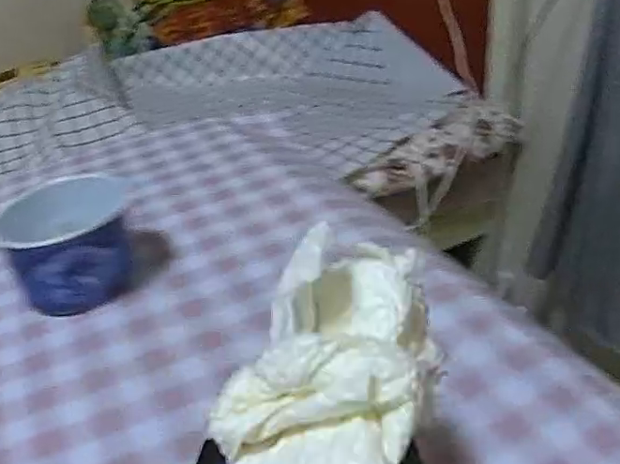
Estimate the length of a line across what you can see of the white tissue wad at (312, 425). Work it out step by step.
Physical size ≈ 4.0 cm
Opposite edges: (214, 406), (409, 444)
Size in the image = sqrt((409 - 214)^2 + (444 - 406)^2) = 199 px
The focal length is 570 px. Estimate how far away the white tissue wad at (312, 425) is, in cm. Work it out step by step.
Depth = focal length * physical size / size in the image = 570 * 4.0 / 199 = 11.5 cm
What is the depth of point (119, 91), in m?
1.306
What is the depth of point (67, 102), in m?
1.110
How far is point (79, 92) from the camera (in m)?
1.140
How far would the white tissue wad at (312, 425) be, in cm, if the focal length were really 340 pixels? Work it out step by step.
Depth = focal length * physical size / size in the image = 340 * 4.0 / 199 = 6.8 cm
